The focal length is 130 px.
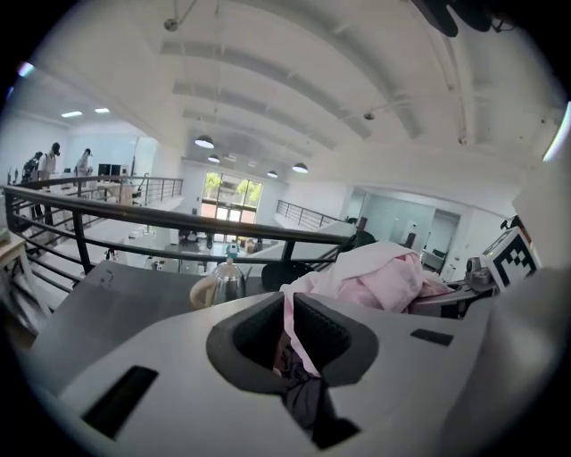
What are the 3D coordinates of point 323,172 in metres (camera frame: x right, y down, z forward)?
(1.372, -2.039, 4.859)

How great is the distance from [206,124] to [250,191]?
366.5 centimetres

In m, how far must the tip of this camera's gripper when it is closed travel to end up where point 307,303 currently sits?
0.03

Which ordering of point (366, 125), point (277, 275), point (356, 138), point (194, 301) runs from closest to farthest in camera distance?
point (194, 301) → point (277, 275) → point (366, 125) → point (356, 138)

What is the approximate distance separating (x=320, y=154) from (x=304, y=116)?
2057mm

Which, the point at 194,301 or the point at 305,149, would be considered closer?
the point at 194,301

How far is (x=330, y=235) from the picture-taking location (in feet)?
3.43

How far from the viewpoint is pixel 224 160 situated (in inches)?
217.50

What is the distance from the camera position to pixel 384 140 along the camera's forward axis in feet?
9.39

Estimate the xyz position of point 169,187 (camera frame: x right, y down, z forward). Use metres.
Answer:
(-4.741, -1.531, 4.278)

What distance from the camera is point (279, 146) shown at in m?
5.04

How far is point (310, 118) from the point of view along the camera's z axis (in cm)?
324.1

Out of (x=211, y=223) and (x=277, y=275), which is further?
(x=277, y=275)

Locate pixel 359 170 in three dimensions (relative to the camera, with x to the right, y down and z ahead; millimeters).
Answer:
(2142, -1678, 3592)

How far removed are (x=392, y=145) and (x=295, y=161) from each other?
4186mm

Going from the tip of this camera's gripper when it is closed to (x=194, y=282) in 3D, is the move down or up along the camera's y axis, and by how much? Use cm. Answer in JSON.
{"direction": "down", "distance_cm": 20.5}

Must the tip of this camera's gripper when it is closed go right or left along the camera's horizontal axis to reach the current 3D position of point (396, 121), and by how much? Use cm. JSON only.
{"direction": "right", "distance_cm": 247.8}

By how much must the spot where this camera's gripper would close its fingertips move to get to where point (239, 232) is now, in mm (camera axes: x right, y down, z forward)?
(-266, -18, 592)

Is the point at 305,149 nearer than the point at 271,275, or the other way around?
the point at 271,275

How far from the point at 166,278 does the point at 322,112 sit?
422.5 cm

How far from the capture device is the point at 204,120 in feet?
11.52

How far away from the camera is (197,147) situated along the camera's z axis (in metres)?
4.82

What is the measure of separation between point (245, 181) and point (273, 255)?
5261 mm

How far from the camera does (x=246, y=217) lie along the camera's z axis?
7192 millimetres

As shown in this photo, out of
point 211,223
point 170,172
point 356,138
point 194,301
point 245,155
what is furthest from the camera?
point 245,155

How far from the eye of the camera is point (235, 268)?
17.07 inches

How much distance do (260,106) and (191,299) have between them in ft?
14.82
